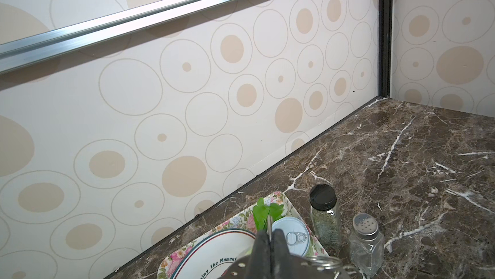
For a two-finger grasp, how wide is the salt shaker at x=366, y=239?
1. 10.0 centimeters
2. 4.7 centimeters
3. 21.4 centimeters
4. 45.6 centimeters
2
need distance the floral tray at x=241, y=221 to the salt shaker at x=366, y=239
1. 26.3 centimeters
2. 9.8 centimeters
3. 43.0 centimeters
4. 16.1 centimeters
1
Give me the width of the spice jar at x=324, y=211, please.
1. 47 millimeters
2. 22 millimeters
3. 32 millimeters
1
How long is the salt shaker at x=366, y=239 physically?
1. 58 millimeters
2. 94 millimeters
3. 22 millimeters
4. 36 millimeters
2
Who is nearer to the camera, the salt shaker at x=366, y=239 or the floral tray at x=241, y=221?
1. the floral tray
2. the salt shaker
2
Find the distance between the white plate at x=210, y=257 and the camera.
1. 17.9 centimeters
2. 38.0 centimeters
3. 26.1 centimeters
2
